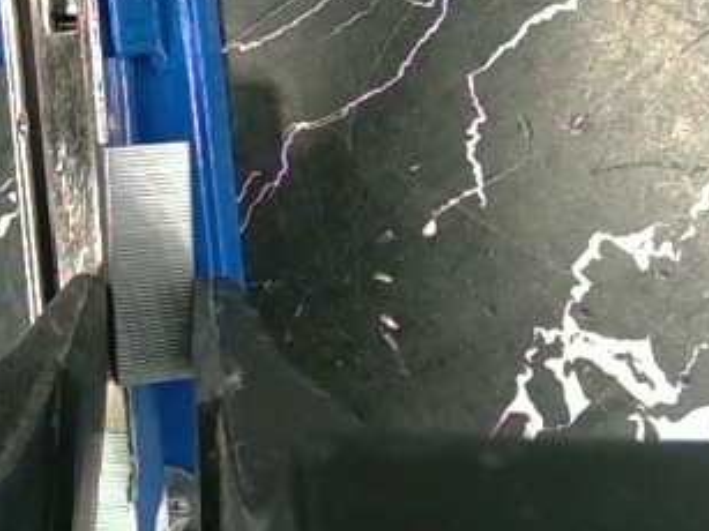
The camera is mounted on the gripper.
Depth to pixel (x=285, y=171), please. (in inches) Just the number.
6.6
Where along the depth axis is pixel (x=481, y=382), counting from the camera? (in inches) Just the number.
6.9
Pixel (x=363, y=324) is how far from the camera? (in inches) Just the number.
6.9
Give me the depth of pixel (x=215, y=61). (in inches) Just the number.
6.3
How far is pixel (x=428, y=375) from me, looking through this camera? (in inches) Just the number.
6.9
